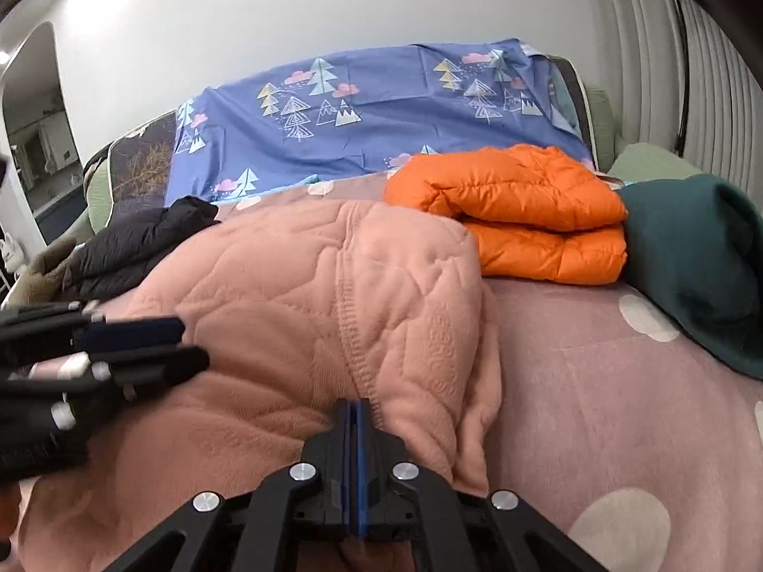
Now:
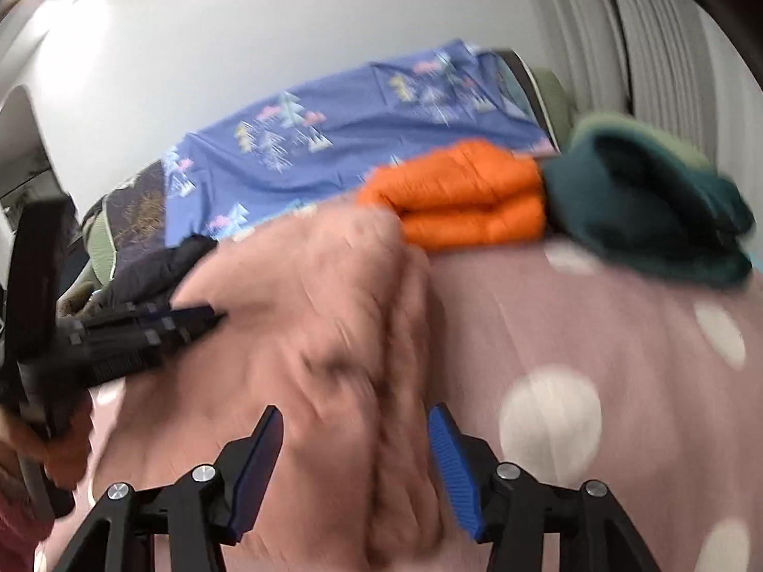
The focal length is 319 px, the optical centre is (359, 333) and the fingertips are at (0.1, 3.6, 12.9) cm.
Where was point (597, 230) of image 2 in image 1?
[687, 296]
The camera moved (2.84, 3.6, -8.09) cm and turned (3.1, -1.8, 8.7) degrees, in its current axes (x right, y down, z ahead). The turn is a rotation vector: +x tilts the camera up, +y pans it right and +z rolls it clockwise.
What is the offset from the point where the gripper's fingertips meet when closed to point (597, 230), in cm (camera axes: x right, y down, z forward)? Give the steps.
Same point in image 1: (687, 296)
Lens distortion: too large to triangulate
Estimated depth ≈ 21.6 cm
Right of the camera ≈ 21.4 cm
Down from the camera ≈ -9.2 cm
From the fingertips = (right, down, depth) - fingertips = (21.4, -9.2, 21.6) - (0.1, 3.6, 12.9) = (21.3, -12.8, 8.7) cm
Between the fingers? no
